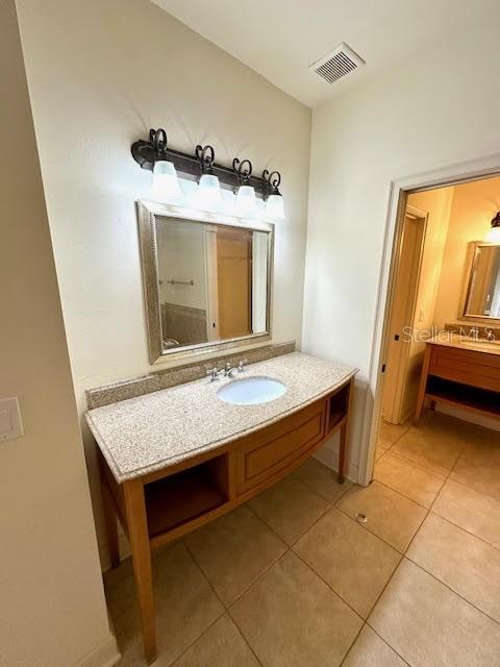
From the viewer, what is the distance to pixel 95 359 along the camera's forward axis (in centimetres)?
118

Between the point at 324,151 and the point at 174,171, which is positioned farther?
the point at 324,151

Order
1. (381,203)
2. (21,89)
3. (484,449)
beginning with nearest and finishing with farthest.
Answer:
(21,89)
(381,203)
(484,449)

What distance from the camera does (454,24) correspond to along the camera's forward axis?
1.17m

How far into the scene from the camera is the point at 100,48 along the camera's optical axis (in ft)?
3.39

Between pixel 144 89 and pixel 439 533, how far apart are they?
8.97 feet

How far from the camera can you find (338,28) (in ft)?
3.95

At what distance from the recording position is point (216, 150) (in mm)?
1409

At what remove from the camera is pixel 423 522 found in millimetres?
1633

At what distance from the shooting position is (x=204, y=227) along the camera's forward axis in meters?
1.44

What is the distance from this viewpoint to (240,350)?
68.3 inches

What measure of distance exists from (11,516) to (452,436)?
3.11 metres

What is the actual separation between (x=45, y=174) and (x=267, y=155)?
1.18 m

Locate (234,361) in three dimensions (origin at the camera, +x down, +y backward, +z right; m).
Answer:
(0.17, -1.69, -0.10)

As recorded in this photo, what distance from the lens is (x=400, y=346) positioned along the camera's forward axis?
2516mm

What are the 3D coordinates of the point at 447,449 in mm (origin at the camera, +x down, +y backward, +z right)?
(997, -2305, 1694)

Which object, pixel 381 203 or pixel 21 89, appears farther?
pixel 381 203

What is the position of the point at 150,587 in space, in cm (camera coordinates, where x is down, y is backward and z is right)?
(92, -97, -36)

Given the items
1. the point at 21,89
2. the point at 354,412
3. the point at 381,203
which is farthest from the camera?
the point at 354,412

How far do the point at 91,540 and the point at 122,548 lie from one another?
65 centimetres

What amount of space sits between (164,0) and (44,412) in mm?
1653

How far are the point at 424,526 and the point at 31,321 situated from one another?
86.6 inches

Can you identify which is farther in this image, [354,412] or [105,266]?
[354,412]
